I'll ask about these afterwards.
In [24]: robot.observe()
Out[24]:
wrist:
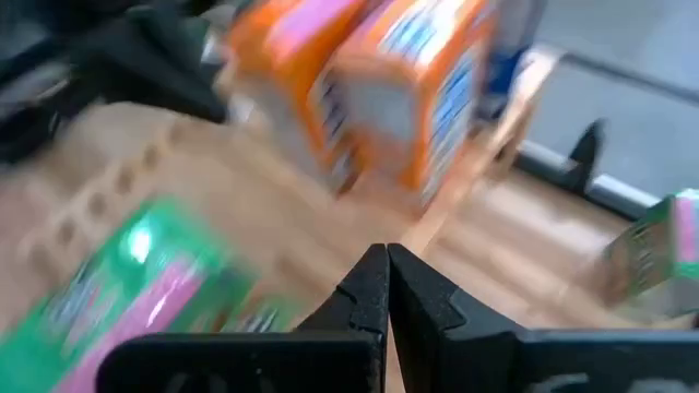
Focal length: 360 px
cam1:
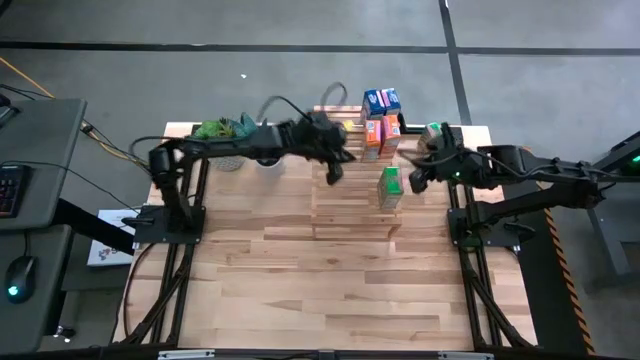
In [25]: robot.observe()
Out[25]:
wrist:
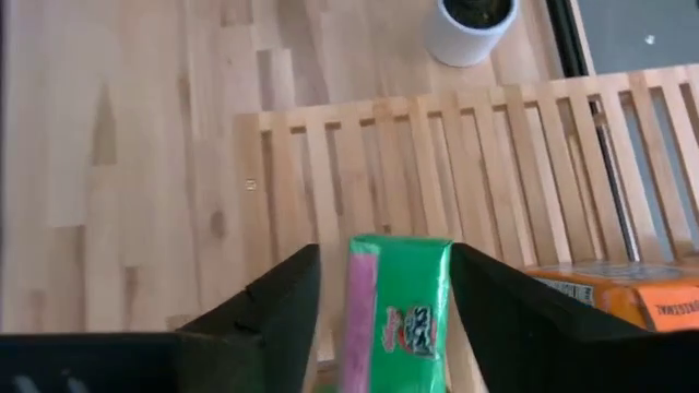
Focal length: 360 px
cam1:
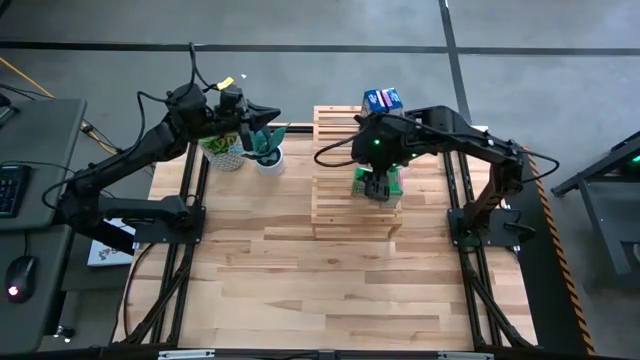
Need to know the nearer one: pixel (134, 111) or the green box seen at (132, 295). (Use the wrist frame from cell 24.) the green box seen at (132, 295)
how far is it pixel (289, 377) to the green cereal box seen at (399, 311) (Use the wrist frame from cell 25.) 7.0 centimetres
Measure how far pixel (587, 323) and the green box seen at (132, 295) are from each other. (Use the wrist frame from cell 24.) 39.3 centimetres
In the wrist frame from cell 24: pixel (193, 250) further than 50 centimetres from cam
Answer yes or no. no
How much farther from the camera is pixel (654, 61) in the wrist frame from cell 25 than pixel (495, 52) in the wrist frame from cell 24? 28.3 centimetres
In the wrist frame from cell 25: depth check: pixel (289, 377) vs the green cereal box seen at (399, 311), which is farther the green cereal box seen at (399, 311)
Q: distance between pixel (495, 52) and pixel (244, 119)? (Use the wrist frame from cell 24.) 20.3 centimetres
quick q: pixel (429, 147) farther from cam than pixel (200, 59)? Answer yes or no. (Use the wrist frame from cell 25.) no
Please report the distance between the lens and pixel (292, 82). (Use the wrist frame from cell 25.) 46.0 centimetres
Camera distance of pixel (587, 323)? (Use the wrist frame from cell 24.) 34.1 centimetres
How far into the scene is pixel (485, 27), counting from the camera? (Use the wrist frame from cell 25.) 41.3 centimetres
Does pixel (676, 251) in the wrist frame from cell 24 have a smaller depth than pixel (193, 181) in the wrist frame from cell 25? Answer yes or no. yes
